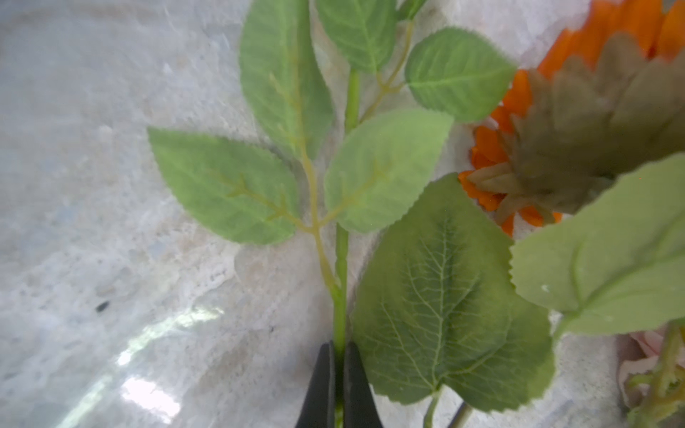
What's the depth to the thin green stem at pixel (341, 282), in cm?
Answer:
10.0 cm
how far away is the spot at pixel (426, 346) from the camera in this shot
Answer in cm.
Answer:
9.6 cm
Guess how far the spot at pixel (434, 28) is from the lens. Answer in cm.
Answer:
11.3 cm
